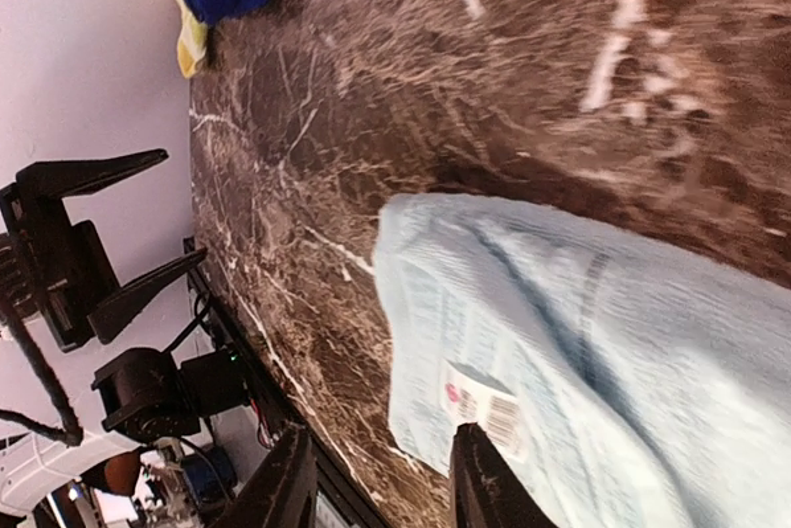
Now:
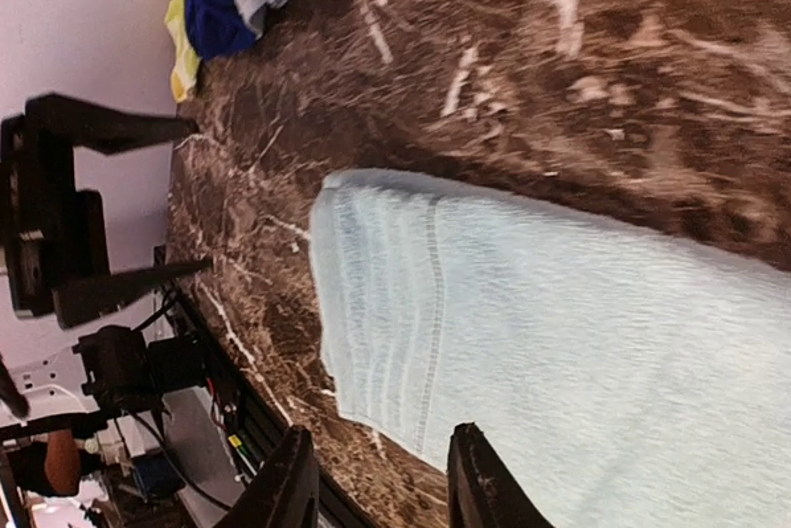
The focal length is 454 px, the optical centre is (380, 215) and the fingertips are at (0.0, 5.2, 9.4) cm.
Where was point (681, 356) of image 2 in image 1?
out of view
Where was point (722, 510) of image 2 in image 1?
out of view
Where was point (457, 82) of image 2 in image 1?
[608, 55]
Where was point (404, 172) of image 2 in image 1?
[520, 203]
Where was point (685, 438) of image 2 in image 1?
out of view
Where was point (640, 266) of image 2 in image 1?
out of view
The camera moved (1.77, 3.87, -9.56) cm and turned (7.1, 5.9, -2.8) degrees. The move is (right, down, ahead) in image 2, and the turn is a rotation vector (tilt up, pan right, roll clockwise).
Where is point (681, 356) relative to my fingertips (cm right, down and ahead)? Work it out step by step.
Same point in image 1: out of view, so can't triangulate
Depth by eye ≈ 13.1 cm
Right of the camera ≈ 10.7 cm
Down from the camera ≈ 5.0 cm
Offset = (right, down, depth) − fingertips = (10.7, 5.0, 13.1) − (0.0, 5.2, 9.4) = (10.7, -0.2, 3.7) cm
Is that point where the fingertips would close? no
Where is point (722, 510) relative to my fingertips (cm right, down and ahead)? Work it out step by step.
Same point in image 1: out of view, so can't triangulate
Depth by eye ≈ 11.3 cm
Right of the camera ≈ 13.1 cm
Down from the camera ≈ 11.3 cm
Offset = (right, down, depth) − fingertips = (13.1, 11.3, 11.3) − (0.0, 5.2, 9.4) = (13.1, 6.1, 1.9) cm
Is that point where the fingertips would close? no
